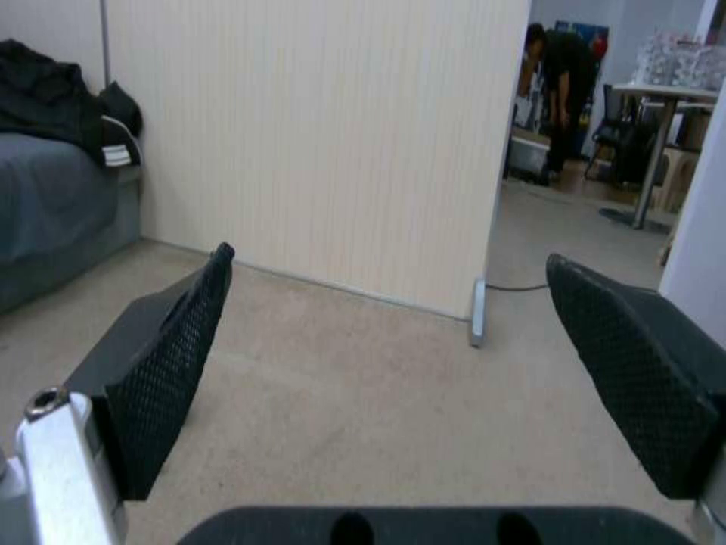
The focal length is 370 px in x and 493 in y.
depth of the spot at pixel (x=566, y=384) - 948 mm.
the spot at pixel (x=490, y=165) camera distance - 1048 mm.
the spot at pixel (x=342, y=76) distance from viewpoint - 1066 mm.
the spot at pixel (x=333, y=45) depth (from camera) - 1051 mm.
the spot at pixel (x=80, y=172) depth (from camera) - 978 mm.
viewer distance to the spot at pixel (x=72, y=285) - 1017 mm.
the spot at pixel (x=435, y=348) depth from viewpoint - 1006 mm.
